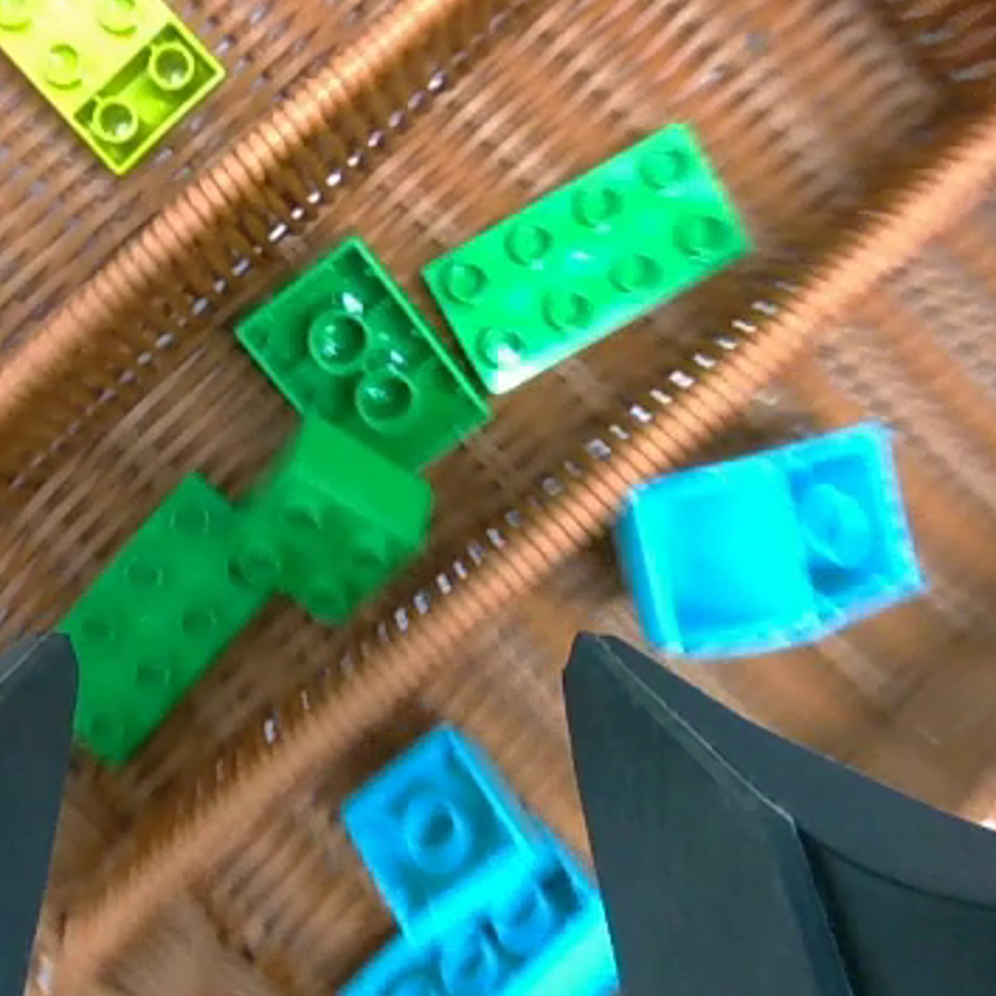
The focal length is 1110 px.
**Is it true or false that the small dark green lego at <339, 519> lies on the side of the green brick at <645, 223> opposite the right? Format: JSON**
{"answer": "true"}

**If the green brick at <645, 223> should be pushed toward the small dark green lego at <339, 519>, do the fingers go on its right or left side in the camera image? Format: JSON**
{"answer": "right"}

